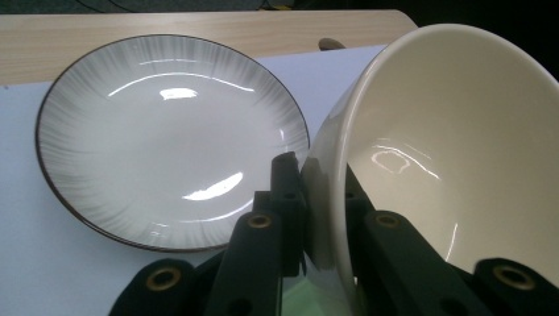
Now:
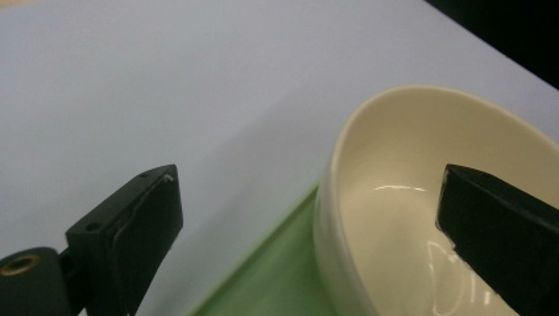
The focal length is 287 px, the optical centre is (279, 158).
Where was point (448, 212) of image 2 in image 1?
on the gripper
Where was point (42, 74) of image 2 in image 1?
[324, 93]
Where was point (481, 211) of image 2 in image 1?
on the gripper
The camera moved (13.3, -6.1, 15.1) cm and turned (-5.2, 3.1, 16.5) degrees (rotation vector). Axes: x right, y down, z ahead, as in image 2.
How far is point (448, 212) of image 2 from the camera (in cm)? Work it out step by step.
Match in image 1: it moves with the camera, so can't triangulate
Depth ~ 8.6 cm
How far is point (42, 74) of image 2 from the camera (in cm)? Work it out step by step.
Match in image 1: (324, 93)
Lens distortion: small
Without the rotation = (324, 93) rotated by (5.2, -3.1, -16.5) degrees = (285, 58)
Shift in x = 285 - 42 = 243 px
Pixels from centre = 285 - 279 = 6 px
Depth = (focal length * move right - pixels from centre * move ahead) / shift = (287 * 13.3 - 6 * 15.1) / 243 = (3817.1 - 90.6) / 243 = 3726.5 / 243 = 15.3 cm
